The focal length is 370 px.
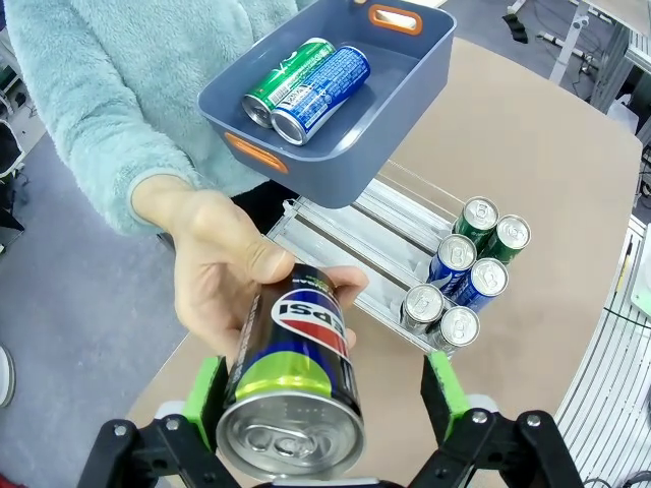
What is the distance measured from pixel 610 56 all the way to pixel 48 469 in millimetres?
3844

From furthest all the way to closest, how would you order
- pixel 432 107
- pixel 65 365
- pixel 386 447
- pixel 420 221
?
1. pixel 65 365
2. pixel 432 107
3. pixel 420 221
4. pixel 386 447

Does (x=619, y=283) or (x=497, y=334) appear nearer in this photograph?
(x=497, y=334)

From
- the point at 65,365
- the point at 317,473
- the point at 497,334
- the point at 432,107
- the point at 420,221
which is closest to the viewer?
the point at 317,473

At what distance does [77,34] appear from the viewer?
1.061 feet

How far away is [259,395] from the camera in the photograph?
0.105m

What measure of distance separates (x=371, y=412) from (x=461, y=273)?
253 mm

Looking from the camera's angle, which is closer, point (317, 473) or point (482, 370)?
point (317, 473)

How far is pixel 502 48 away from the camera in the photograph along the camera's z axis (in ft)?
6.735

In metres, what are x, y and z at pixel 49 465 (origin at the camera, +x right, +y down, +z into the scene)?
(-1.469, 1.156, 1.270)

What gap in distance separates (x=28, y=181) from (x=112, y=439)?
3006 millimetres

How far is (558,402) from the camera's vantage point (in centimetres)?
48.3

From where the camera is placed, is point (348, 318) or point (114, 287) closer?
point (348, 318)

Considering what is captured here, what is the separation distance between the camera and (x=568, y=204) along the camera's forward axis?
2.008 feet

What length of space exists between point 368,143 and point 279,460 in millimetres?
267

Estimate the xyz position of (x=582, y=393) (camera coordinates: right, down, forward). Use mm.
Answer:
(536, 308, 591)

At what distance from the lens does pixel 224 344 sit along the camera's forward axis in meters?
0.226

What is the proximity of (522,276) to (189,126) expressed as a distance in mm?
588

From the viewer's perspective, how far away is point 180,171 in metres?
0.301

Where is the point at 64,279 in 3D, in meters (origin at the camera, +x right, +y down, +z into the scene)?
(-1.486, 0.182, 1.698)

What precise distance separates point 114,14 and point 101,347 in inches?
65.30

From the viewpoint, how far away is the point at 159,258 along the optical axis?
1687mm

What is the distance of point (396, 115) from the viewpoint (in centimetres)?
33.3
